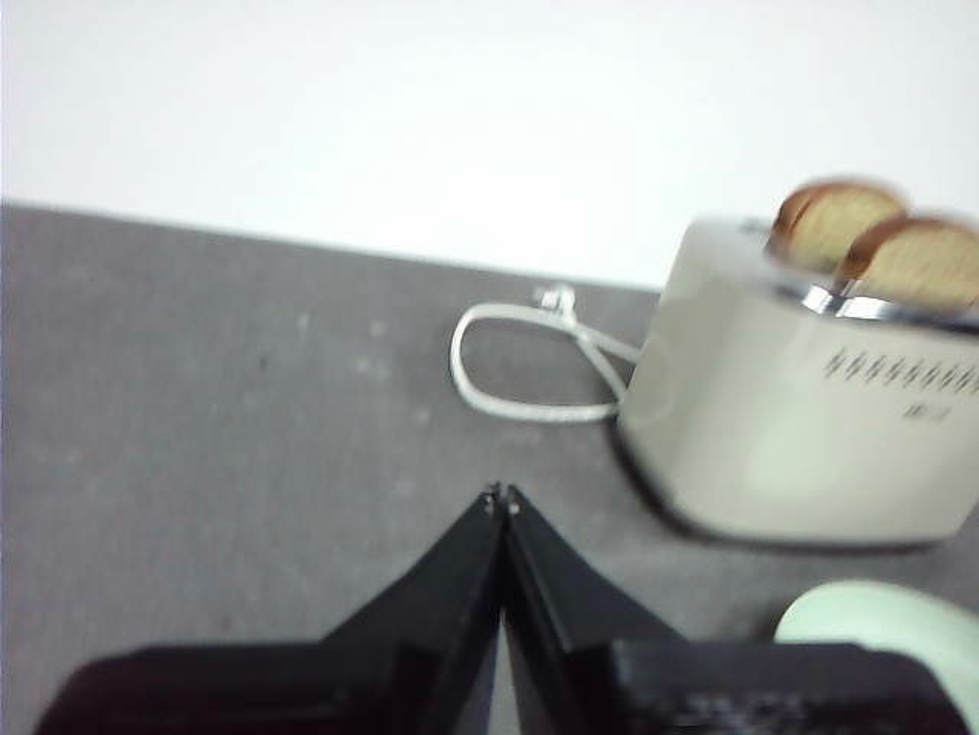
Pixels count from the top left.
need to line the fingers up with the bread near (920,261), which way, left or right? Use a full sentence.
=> From the hand's current position, the bread near (920,261) is to the right.
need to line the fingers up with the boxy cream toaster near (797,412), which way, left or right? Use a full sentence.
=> From the hand's current position, the boxy cream toaster near (797,412) is to the right.
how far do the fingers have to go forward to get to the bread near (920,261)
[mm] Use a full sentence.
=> Moving straight along its axis, the tool tip reaches the level of the bread near (920,261) after 285 mm.
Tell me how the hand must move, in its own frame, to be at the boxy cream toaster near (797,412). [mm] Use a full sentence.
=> The fingertips will meet the boxy cream toaster near (797,412) after a gripper-frame move of 173 mm right, 94 mm down and 256 mm forward.
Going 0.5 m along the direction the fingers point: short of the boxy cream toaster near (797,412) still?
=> No
